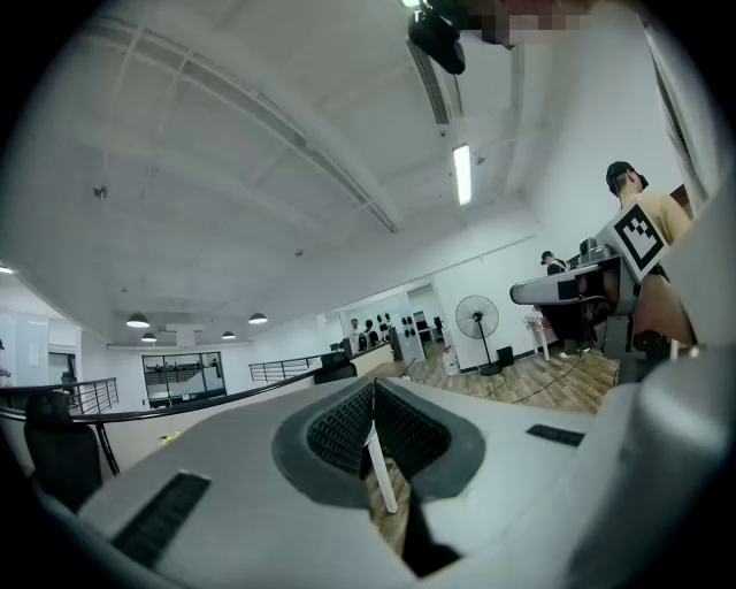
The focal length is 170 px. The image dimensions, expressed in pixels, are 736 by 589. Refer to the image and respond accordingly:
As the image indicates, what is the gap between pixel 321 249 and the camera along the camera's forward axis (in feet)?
14.042

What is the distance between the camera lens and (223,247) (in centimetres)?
301.0

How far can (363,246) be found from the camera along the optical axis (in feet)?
13.983

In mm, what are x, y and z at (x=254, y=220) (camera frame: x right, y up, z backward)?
(-2112, 1317, -2683)

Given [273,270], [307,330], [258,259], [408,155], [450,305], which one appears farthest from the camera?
[307,330]

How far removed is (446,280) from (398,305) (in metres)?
2.562

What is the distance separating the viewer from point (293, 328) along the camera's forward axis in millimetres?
5584

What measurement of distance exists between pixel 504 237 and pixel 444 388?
310.9 cm

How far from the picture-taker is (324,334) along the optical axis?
5213 mm

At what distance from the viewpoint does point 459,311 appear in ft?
9.834

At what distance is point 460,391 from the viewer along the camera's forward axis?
237.6 centimetres

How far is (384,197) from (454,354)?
3402 mm

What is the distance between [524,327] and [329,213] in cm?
430.6

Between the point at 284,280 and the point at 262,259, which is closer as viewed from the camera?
the point at 262,259

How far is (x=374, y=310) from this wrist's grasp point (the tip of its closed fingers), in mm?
6062

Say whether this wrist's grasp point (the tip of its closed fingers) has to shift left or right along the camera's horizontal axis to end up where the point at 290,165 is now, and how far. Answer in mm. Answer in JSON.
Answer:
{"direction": "left", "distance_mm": 1104}

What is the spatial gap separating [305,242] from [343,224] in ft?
3.273

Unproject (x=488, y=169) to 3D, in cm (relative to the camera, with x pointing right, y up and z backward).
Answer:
(208.3, 218.2, -234.1)

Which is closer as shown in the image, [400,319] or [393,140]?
[393,140]

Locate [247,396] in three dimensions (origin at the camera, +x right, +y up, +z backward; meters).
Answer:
(-0.884, -0.750, -0.984)

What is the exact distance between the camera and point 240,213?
2414 millimetres

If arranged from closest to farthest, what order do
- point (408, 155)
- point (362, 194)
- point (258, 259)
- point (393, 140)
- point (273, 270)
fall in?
point (393, 140), point (408, 155), point (362, 194), point (258, 259), point (273, 270)

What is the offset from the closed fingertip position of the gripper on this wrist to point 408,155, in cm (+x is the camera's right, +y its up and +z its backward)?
(55.3, 206.9, -202.7)

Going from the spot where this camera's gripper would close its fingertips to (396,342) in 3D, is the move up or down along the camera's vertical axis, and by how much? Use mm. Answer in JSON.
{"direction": "down", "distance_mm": 1082}

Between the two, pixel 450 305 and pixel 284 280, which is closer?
pixel 450 305

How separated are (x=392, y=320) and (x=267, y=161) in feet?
17.414

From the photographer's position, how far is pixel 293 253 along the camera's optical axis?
4115 mm
